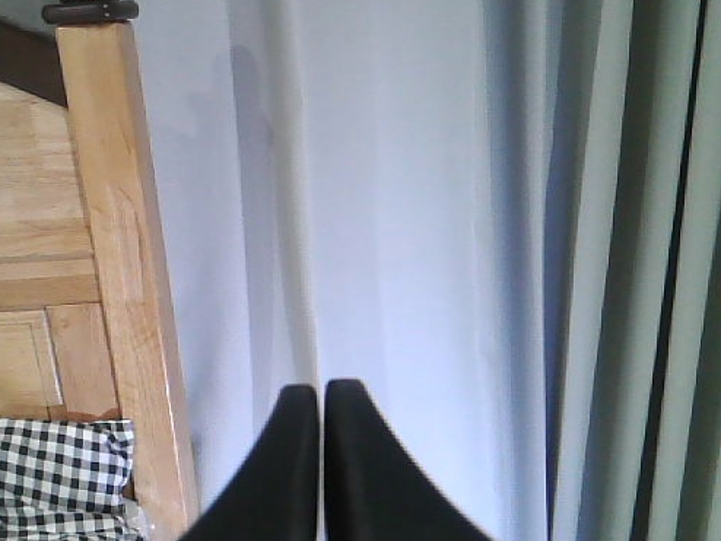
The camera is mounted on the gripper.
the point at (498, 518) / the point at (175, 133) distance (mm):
641
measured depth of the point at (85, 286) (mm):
776
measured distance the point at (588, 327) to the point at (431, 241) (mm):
287
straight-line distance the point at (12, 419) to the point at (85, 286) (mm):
189
